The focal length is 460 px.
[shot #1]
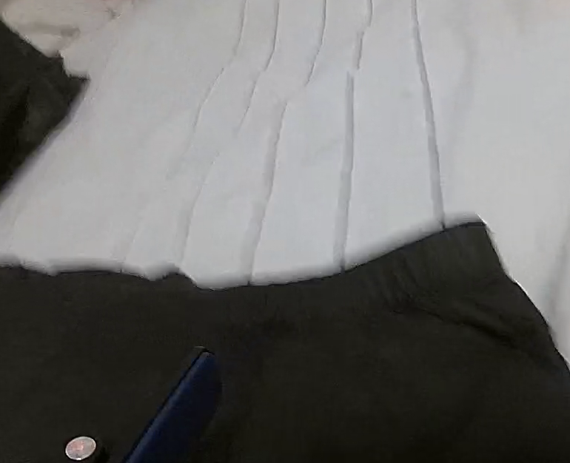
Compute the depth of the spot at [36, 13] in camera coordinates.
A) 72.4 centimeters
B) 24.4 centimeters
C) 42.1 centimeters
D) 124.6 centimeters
A
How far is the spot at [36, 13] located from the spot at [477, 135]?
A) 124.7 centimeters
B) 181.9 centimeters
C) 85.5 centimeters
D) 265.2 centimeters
C
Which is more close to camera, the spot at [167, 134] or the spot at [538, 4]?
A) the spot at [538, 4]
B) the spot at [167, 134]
A
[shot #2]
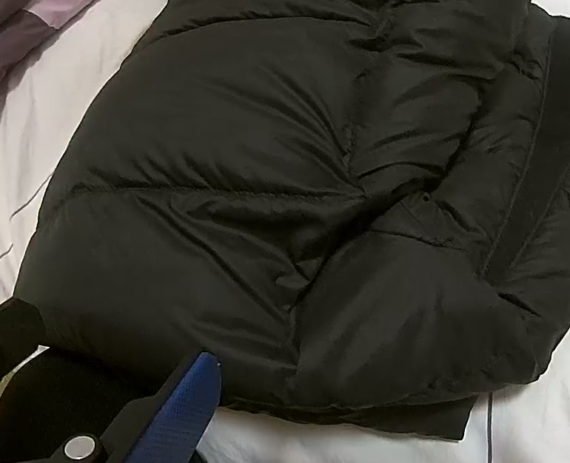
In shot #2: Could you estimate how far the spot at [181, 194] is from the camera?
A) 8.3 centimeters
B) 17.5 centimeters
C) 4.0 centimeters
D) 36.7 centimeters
B
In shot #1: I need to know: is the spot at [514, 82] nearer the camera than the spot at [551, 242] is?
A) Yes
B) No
B
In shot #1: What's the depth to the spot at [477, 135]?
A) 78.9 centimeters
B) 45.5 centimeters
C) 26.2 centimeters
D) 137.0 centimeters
C
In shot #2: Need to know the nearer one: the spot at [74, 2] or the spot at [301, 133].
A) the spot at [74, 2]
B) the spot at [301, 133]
B
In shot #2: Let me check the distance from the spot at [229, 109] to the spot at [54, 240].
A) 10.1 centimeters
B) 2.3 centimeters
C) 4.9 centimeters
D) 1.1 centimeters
A
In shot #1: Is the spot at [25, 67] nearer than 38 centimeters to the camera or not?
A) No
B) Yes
A
